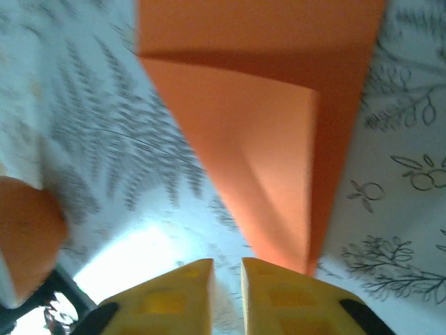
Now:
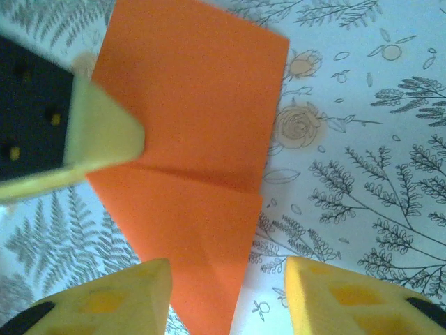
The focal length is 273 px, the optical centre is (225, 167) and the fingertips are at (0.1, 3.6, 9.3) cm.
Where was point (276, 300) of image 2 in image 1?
[398, 178]
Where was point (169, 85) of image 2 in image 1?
out of view
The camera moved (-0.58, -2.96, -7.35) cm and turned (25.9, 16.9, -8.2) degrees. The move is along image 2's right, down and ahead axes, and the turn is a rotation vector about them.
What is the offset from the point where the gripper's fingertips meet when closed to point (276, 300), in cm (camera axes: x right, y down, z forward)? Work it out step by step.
Match in image 1: (398, 178)
Lens distortion: small
With the camera's turn undone = (398, 178) rotated by (-25.9, -16.9, 8.2) degrees = (303, 323)
Parallax in x = 303 − 276 = 27 px
Pixels from centre = 303 − 225 = 78 px
Depth = (focal length × move right − pixels from centre × move ahead) / parallax = (273 × (-0.58) − 78 × (-7.35)) / 27 = (-158.34 − (-573.3)) / 27 = 414.96 / 27 = 15.4 cm
Right of the camera = (x − centre x) × depth / focal length = (276 − 225) × 15.4 / 273 = 2.9 cm
Down from the camera = (y − centre y) × depth / focal length = (300 − 167) × 15.4 / 273 = 7.5 cm
Offset = (right, down, depth) − fingertips = (2.9, 7.5, 15.4) − (0.1, 3.6, 9.3) = (2.8, 3.9, 6.1) cm
Between the fingers? no
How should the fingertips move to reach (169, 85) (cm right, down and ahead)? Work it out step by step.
Match in image 1: out of view, so can't triangulate
Estimated depth ≈ 14.2 cm
Right of the camera = (x − centre x) × depth / focal length = (169 − 225) × 14.2 / 273 = -2.9 cm
Down from the camera = (y − centre y) × depth / focal length = (85 − 167) × 14.2 / 273 = -4.3 cm
Offset = (right, down, depth) − fingertips = (-2.9, -4.3, 14.2) − (0.1, 3.6, 9.3) = (-3.0, -7.9, 4.9) cm
Between the fingers? no
